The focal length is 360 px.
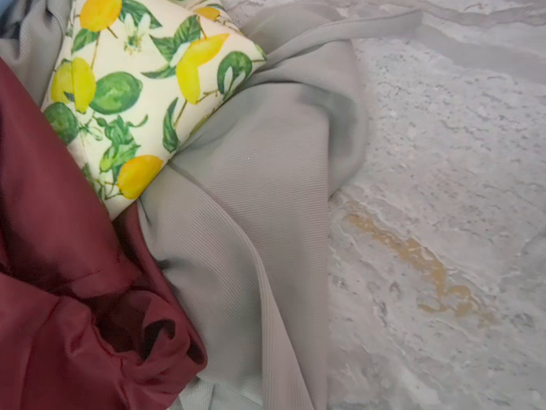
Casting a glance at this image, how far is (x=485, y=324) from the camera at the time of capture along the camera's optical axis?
162 millimetres

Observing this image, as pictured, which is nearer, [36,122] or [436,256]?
[36,122]

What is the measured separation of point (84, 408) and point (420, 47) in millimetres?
234

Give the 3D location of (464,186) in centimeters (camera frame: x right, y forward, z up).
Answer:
(8.4, 18.2, 0.6)

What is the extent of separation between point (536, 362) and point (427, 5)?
169 millimetres

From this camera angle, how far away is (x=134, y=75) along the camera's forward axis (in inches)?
6.05

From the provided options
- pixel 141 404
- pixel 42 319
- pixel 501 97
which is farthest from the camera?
pixel 501 97

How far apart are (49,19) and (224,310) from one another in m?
0.16

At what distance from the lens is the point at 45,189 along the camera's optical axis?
5.35 inches

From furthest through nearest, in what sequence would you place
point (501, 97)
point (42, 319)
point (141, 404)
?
point (501, 97)
point (141, 404)
point (42, 319)

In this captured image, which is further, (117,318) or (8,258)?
(117,318)

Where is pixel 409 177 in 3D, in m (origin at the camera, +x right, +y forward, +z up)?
(0.062, 0.186, 0.011)

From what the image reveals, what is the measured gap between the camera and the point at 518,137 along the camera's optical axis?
186mm

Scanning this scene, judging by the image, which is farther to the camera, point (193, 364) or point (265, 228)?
point (265, 228)

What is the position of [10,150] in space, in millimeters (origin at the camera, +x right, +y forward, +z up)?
(-109, 134, 21)

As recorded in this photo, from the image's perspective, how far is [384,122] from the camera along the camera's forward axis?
198 millimetres

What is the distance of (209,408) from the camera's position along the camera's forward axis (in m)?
0.16

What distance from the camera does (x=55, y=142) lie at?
0.14m

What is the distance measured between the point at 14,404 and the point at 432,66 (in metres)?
0.24

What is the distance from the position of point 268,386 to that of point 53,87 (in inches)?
6.22

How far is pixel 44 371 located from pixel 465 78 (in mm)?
233

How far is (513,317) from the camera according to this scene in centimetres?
16.1

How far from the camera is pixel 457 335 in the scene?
161 millimetres
